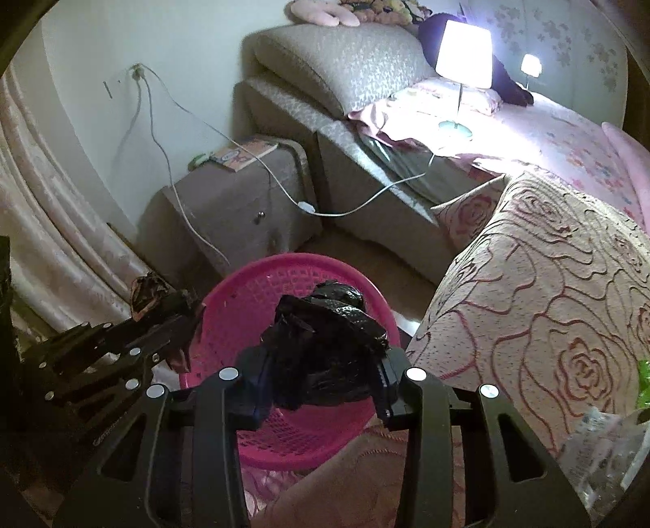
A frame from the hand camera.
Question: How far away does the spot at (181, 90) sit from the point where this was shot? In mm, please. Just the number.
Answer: 648

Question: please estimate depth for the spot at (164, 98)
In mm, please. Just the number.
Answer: 620

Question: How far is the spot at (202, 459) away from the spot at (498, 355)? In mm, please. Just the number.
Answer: 143

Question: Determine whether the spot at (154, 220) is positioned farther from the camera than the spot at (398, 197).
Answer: Yes.

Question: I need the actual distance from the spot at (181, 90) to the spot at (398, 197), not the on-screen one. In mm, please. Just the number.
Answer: 873

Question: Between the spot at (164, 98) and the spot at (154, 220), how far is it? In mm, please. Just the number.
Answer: 494

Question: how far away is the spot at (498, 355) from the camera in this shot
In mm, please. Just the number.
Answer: 108

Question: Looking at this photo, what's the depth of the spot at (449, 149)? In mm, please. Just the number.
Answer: 565

